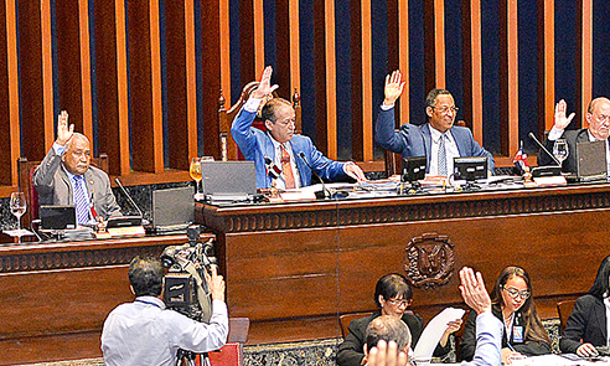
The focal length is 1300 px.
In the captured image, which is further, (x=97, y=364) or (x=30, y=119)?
(x=30, y=119)

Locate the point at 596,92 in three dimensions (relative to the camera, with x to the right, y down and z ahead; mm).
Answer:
(2297, -710, 10244)

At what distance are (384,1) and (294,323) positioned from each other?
395 centimetres

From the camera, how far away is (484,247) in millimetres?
6944

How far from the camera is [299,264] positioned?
6617 mm

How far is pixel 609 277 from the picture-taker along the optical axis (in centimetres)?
597

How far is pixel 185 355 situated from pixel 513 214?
2612 mm

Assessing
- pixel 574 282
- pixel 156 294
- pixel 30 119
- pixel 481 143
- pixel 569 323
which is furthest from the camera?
pixel 481 143

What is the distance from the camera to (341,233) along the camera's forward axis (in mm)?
6686

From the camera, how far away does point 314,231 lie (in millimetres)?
6628

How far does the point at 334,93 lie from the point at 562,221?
9.09 feet

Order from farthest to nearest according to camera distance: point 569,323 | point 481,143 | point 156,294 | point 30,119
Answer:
1. point 481,143
2. point 30,119
3. point 569,323
4. point 156,294

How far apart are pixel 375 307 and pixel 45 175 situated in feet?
6.14

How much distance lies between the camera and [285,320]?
6.64 meters

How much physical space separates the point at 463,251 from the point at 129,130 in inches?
123

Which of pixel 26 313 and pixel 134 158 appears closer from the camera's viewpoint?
pixel 26 313

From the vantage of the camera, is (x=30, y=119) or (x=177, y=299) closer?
(x=177, y=299)

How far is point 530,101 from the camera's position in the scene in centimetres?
1019

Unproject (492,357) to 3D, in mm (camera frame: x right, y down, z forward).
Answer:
(572, 532, 3929)

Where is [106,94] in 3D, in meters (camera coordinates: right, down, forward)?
(-1.34, -0.59, 8.78)

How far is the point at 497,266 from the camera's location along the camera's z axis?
6.97m

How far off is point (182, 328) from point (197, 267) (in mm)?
435

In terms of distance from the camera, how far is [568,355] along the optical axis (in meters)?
5.79
